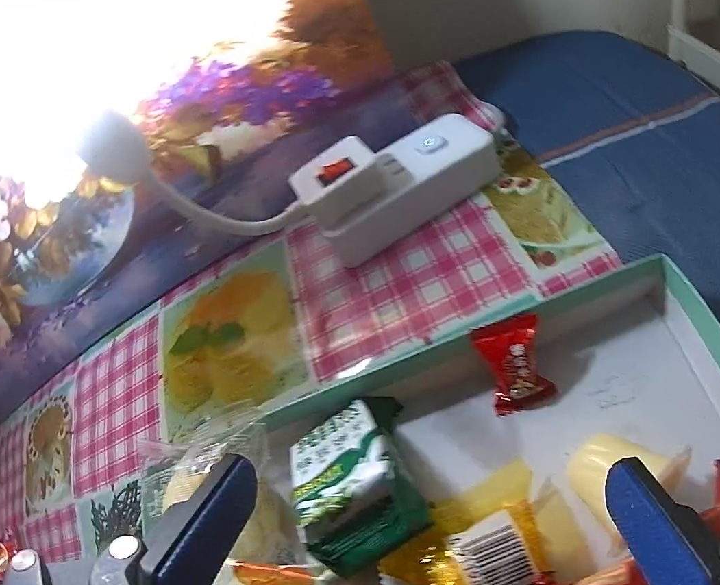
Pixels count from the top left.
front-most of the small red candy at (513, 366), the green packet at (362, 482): green packet
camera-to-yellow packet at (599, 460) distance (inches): 4.8
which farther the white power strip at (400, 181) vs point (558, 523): white power strip at (400, 181)
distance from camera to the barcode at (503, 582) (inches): 4.1
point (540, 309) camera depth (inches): 6.5
